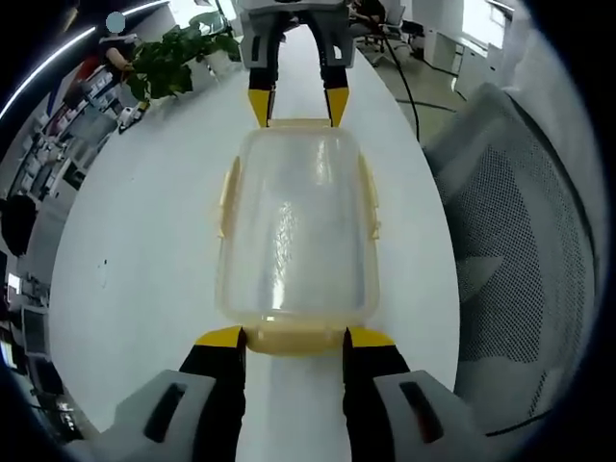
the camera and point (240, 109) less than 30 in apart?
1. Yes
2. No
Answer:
1
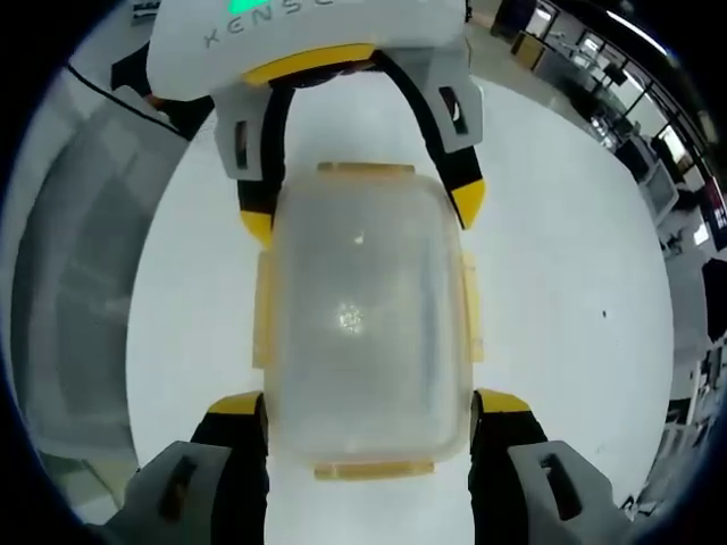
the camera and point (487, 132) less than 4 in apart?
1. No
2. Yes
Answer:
1
